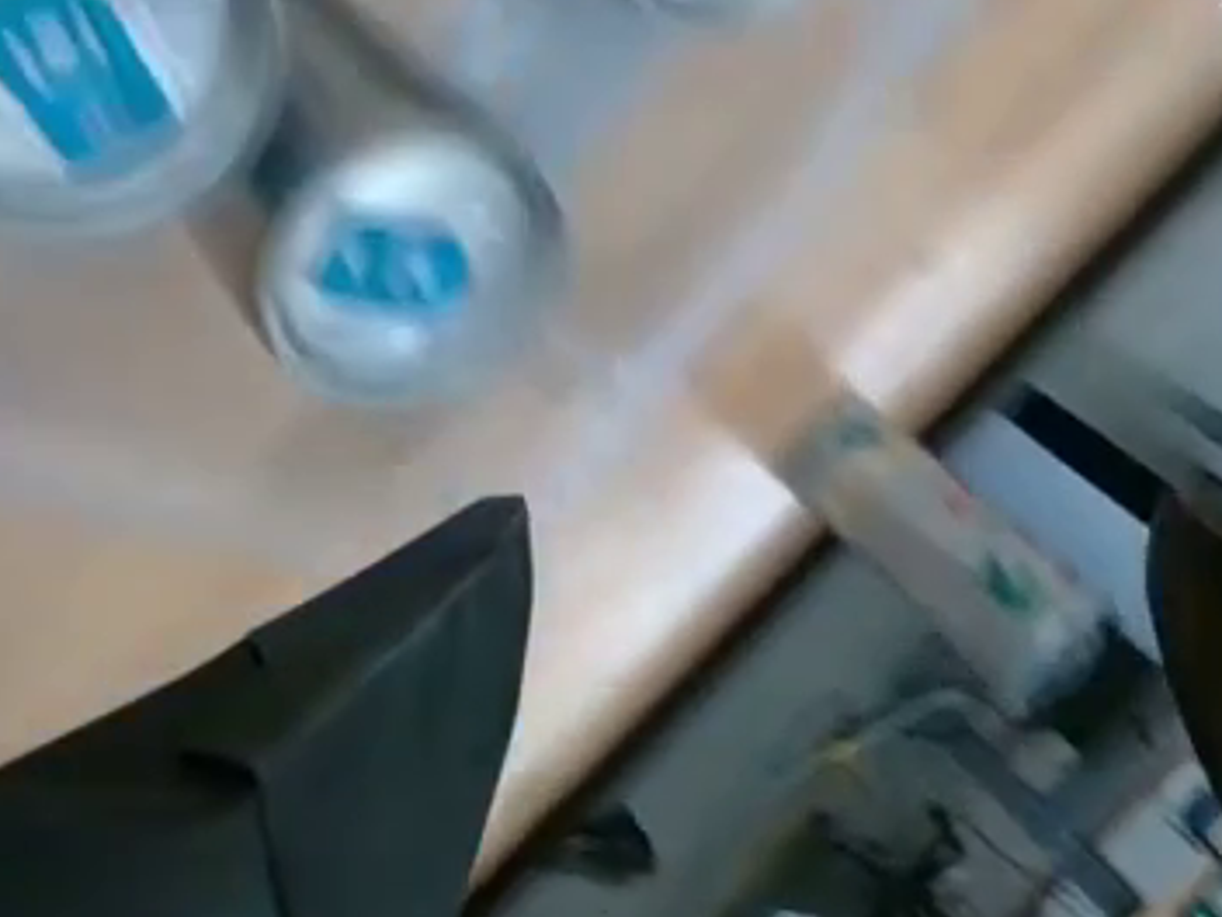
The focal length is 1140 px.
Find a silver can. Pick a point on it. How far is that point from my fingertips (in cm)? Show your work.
Where the fingertips would meet: pixel (850, 556), depth ≈ 10.9 cm
Silver can: pixel (394, 251), depth ≈ 17.3 cm
Ahead = object depth − fingertip depth = 17.3 − 10.9 = 6.4 cm
Right of the fingertips ≈ -6.4 cm
Down from the fingertips ≈ -3.6 cm
Total distance = √(ahead² + right² + down²) = √(6.4² + (-6.4)² + (-3.6)²) = 9.7 cm
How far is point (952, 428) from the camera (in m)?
0.59
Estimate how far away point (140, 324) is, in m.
0.30
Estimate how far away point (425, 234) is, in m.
0.17
